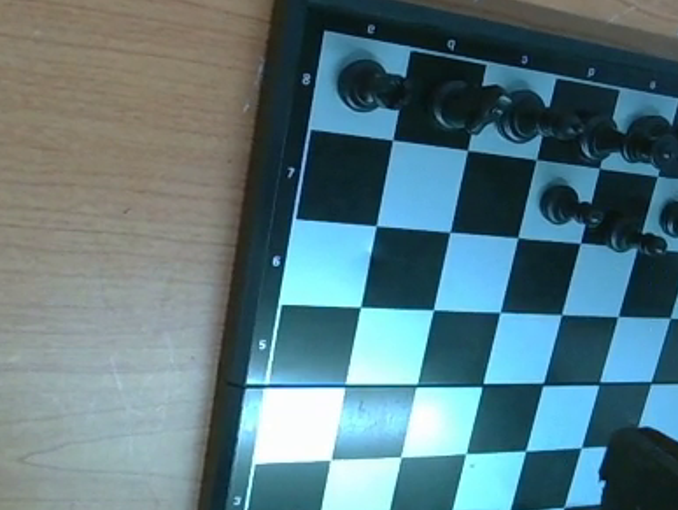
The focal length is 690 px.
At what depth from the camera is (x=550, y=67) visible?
10.25 inches

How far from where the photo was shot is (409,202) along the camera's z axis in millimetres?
254

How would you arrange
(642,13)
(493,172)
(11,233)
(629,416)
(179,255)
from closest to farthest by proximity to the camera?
1. (11,233)
2. (179,255)
3. (493,172)
4. (642,13)
5. (629,416)

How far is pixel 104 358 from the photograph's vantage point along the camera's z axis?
0.244 metres

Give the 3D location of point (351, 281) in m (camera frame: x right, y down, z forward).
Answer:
(0.004, 0.010, 0.255)

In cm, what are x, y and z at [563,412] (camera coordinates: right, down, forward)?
(9.9, 7.0, 31.7)

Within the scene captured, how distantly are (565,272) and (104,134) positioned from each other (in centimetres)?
19.2

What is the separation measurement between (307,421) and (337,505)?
0.142 feet

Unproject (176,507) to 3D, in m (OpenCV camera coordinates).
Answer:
(-0.065, 0.101, 0.274)

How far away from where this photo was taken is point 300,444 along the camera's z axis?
0.879 feet

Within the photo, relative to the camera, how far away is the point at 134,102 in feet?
0.726

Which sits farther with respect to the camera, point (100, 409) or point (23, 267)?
point (100, 409)

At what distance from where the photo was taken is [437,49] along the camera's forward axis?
9.45 inches

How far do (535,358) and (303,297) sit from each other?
0.112 m

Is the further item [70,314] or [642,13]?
[642,13]

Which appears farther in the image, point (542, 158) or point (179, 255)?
point (542, 158)

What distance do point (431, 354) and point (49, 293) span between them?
0.483ft

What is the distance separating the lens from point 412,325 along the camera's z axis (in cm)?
27.1

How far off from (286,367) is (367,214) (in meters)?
0.064

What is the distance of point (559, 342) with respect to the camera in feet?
0.995

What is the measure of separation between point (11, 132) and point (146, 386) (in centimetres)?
10.4

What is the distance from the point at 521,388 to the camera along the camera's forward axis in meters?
0.303

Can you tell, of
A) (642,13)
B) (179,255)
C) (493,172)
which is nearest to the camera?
(179,255)
